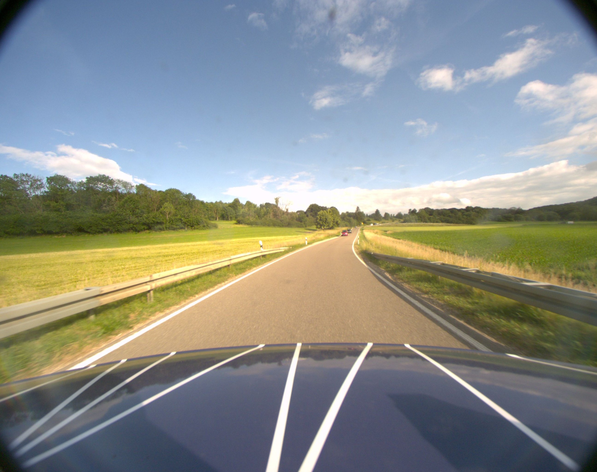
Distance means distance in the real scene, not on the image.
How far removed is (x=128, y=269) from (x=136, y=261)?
7.22 m

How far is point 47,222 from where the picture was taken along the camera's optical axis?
247 feet

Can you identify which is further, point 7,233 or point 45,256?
point 7,233

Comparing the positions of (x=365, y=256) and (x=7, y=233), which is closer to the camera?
(x=365, y=256)

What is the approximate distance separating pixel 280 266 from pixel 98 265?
97.7 ft

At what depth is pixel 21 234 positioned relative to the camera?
7646 centimetres

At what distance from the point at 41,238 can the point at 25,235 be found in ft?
24.4

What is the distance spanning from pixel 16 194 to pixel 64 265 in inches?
3436

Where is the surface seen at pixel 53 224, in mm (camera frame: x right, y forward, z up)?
(-88521, 75447, 4991)

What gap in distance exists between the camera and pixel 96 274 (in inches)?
853

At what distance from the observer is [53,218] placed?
7520cm

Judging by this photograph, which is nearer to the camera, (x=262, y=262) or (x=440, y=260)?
(x=440, y=260)

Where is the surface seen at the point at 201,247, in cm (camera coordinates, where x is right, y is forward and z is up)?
(-2050, 4362, -186)

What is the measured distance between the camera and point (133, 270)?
2285 centimetres

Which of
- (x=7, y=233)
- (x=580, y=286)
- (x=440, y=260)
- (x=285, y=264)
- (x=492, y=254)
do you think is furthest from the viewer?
(x=7, y=233)

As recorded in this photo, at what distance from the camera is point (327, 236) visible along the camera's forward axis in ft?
192

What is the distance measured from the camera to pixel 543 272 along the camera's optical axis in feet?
55.4

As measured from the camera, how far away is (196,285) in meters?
6.56

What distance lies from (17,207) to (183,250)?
87.1 metres

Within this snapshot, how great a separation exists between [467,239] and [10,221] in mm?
137278

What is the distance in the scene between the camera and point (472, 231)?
253ft

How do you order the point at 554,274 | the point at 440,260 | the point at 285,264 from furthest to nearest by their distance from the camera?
the point at 554,274, the point at 285,264, the point at 440,260

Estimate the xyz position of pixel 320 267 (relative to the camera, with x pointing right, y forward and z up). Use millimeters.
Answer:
(1067, 10521, -1478)
